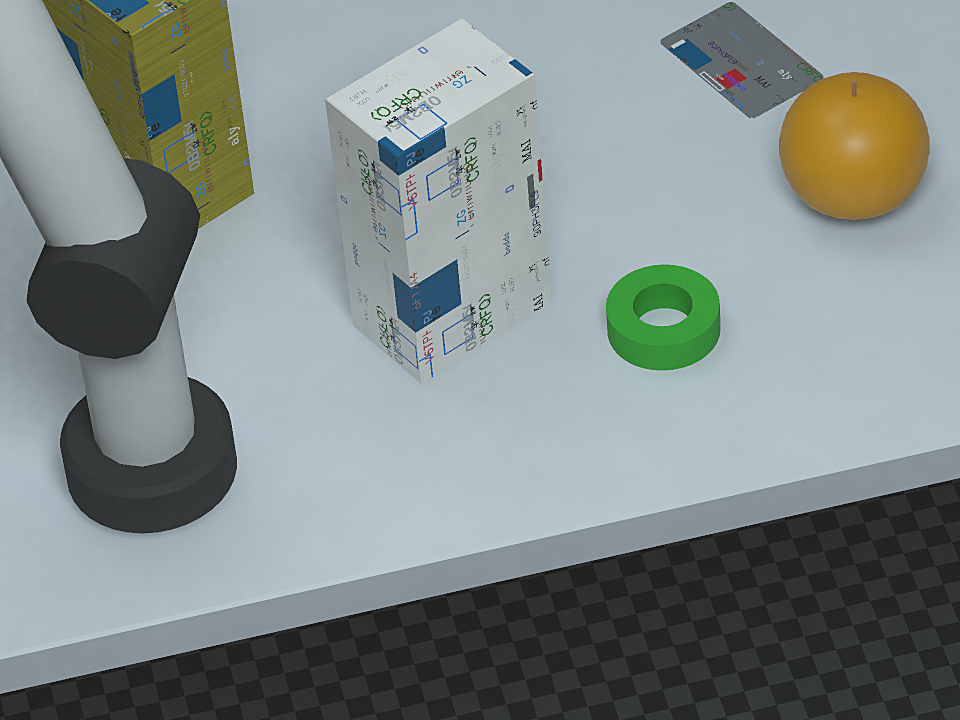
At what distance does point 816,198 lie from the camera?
7.535 ft

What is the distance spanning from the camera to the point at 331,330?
2.297 metres

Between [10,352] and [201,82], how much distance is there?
0.179m

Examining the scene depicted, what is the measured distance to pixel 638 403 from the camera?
2245 millimetres

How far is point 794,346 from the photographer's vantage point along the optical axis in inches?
89.22

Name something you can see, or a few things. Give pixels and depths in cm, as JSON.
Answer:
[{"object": "card", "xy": [741, 59], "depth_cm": 242.4}]

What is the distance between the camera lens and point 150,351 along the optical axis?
2.134 metres

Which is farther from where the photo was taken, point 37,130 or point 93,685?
point 93,685

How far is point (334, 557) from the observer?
2.184 meters

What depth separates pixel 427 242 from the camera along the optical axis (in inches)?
86.57

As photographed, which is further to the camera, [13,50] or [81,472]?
[81,472]

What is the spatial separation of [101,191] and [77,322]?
0.249 ft

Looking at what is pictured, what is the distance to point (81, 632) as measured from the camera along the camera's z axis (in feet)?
7.085

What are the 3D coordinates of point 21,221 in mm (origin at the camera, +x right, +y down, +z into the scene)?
(-256, -77, 2372)

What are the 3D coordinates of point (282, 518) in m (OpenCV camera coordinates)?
(-0.103, 0.082, 2.205)

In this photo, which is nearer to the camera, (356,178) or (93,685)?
(356,178)

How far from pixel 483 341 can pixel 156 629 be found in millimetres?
250

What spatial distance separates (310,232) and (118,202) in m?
0.290
